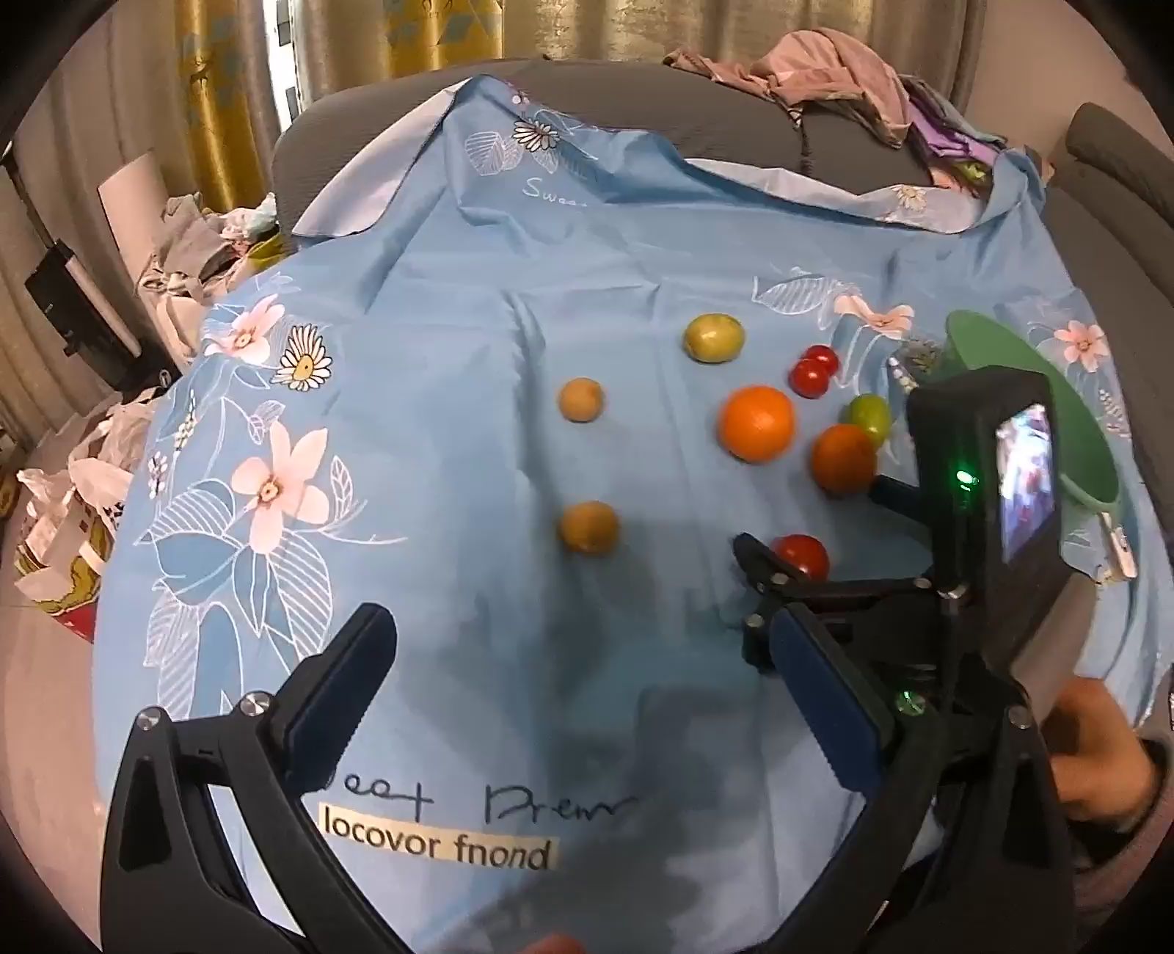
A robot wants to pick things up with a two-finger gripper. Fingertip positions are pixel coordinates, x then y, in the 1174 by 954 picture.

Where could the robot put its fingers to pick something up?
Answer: [[696, 449], [797, 432]]

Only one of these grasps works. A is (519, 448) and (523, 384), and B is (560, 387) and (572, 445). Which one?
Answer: B

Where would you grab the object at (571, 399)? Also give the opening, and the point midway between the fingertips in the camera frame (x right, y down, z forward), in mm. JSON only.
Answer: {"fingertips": [[551, 387], [588, 448]], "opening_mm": 56, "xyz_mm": [-12, -38, 265]}

